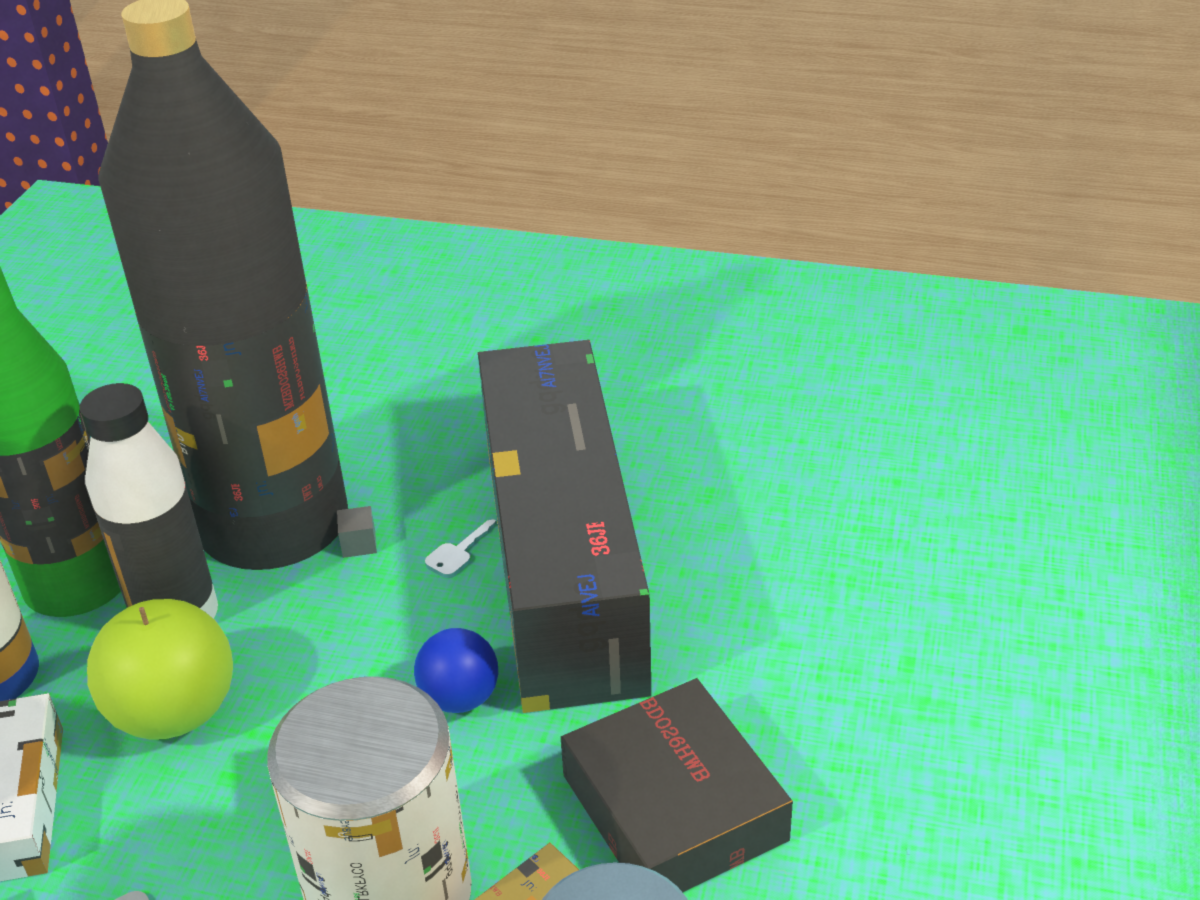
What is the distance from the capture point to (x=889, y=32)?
2.85 meters

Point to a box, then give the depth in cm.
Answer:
(564,530), 76.3 cm

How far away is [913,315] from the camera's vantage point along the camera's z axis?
40.38 inches

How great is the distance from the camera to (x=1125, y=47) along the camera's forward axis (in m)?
2.77

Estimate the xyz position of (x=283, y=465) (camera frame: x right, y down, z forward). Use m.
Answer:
(-0.170, 0.008, 0.817)

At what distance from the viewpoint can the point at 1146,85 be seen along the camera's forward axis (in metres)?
2.65

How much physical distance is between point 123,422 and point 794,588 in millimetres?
360

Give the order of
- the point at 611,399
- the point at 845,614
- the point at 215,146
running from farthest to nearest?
the point at 611,399 → the point at 845,614 → the point at 215,146

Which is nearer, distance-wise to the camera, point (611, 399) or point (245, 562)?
point (245, 562)

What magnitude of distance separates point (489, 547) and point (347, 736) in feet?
0.84

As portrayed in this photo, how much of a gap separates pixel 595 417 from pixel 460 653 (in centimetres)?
15.9

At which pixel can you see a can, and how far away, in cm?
[370, 794], 59.7 cm

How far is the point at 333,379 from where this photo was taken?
3.258 feet

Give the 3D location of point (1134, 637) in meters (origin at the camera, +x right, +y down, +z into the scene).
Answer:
(0.279, 0.098, 0.795)

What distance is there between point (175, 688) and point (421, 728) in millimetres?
167

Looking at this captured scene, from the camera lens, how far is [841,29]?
2.87 meters

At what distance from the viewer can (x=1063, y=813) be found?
2.334 ft

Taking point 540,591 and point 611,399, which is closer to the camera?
point 540,591

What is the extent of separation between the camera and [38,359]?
75.2 cm
